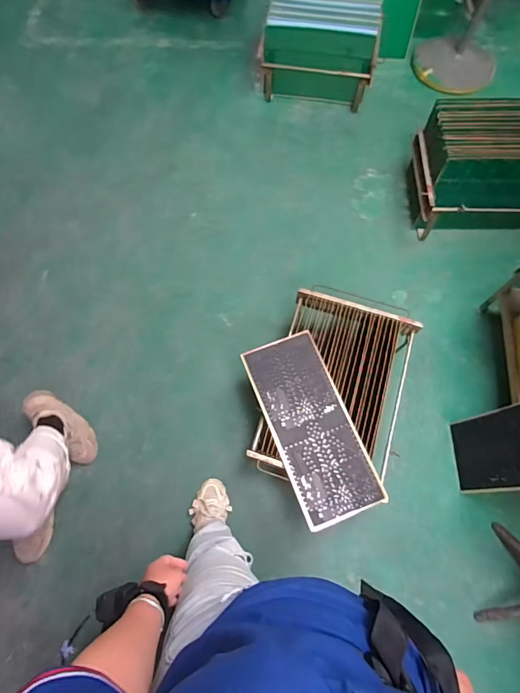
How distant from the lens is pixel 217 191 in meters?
1.707

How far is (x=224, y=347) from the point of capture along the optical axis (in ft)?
4.818

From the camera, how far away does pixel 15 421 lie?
1331 millimetres

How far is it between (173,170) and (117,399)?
98.5 centimetres

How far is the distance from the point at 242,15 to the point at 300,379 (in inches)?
77.36

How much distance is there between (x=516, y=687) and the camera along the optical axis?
43.10 inches

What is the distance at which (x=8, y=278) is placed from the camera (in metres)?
1.549

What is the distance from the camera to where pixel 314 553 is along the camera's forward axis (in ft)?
3.968

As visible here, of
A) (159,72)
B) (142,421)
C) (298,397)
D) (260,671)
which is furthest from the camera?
(159,72)

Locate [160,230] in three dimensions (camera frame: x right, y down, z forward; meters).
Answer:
(-0.412, -0.472, 1.670)

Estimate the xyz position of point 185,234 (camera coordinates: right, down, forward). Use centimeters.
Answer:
(-30.6, -45.6, 166.4)

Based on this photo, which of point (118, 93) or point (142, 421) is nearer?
point (142, 421)

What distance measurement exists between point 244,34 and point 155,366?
1.724m

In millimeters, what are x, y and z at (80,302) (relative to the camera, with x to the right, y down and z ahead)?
(-691, -165, 1543)

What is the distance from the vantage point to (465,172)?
1429 millimetres

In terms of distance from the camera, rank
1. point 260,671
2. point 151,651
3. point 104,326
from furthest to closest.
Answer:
point 104,326 > point 151,651 > point 260,671

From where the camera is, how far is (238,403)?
4.544 feet

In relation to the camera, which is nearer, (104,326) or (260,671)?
(260,671)

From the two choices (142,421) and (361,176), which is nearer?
(142,421)

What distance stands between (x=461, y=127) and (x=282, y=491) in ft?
4.444

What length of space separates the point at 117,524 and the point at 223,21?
2.304 m

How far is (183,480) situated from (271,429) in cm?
39.2

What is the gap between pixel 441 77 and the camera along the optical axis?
1.857 m
